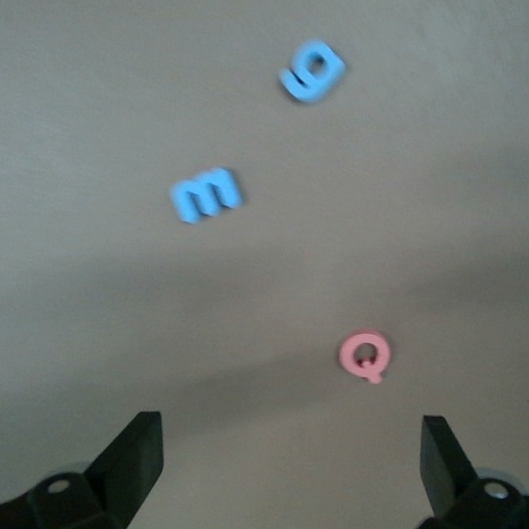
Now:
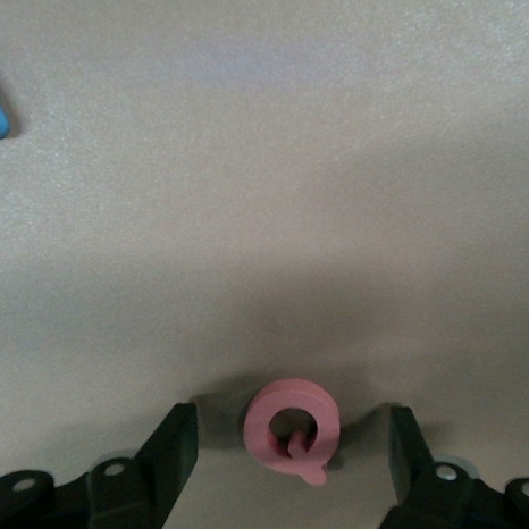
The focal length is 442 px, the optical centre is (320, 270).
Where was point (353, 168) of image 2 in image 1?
[405, 228]
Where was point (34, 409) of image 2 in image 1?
[233, 339]
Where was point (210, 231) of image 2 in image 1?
[334, 254]
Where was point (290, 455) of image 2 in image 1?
[362, 367]
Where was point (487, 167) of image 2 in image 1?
[469, 230]
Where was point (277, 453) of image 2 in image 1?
[357, 365]
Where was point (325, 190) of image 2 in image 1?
[391, 237]
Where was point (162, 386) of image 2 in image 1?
[301, 330]
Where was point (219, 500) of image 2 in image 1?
[322, 391]
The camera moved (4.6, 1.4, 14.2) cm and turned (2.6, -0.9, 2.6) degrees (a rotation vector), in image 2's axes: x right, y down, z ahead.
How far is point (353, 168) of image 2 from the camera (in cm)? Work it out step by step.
Match in image 1: (405, 228)
Lens distortion: small
With the camera's turn undone = (405, 228) rotated by (-2.6, 0.9, -2.6) degrees = (410, 244)
Parallax in y = 244 − 168 = 76 px
Pixels from centre = 244 − 270 = -26 px
Depth = (focal length × move down − pixels from centre × move ahead) / parallax = (442 × 1.4 − (-26) × 14.2) / 76 = (618.8 − (-369.2)) / 76 = 988 / 76 = 13.0 cm
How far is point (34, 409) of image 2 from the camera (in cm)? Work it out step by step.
Match in image 1: (233, 339)
Lens distortion: small
With the camera's turn undone = (233, 339) rotated by (-2.6, 0.9, -2.6) degrees = (243, 363)
Parallax in x = 243 − 34 = 209 px
Pixels from centre = 243 − 320 = -77 px
Depth = (focal length × move right − pixels from centre × move ahead) / parallax = (442 × 4.6 − (-77) × 14.2) / 209 = (2033.2 − (-1093.4)) / 209 = 3126.6 / 209 = 15.0 cm
